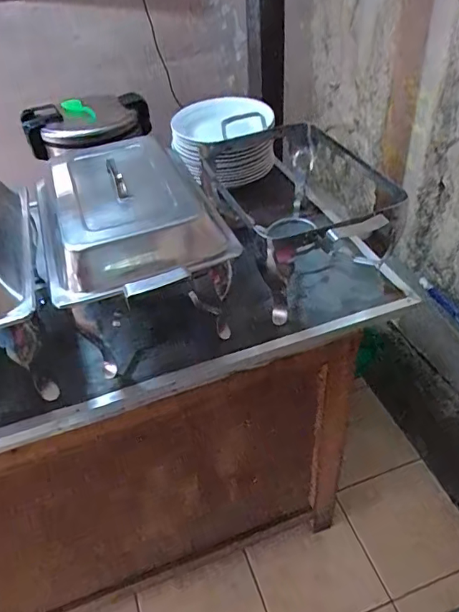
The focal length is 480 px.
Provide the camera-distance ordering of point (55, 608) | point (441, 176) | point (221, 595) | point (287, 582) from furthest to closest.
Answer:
point (441, 176)
point (287, 582)
point (221, 595)
point (55, 608)

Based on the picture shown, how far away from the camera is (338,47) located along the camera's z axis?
83.62 inches

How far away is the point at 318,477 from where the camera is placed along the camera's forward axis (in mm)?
1145

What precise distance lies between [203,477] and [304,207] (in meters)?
0.592

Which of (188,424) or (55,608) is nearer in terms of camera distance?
(188,424)

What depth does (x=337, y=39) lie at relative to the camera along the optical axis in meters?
2.090

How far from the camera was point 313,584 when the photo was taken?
4.206 ft

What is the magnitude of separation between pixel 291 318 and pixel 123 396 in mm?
301

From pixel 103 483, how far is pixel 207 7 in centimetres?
201.0

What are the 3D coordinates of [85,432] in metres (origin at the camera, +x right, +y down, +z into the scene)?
(-0.220, 0.193, 0.735)

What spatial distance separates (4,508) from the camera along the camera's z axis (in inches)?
31.79

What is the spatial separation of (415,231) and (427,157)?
27.2cm

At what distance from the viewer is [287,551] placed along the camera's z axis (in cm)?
134.8

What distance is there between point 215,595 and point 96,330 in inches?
33.77

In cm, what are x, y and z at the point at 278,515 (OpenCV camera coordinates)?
(11.6, 49.5, 113.7)

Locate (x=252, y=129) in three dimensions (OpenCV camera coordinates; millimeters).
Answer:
(48, -363, 987)

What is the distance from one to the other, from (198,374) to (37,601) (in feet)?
2.141

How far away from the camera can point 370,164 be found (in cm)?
204.5

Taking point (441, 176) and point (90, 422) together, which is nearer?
point (90, 422)

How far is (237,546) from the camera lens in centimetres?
118.6

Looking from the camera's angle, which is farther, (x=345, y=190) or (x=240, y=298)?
(x=345, y=190)

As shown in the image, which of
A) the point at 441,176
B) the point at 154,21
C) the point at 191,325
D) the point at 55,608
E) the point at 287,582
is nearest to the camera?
the point at 191,325

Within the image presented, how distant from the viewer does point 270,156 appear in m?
1.055
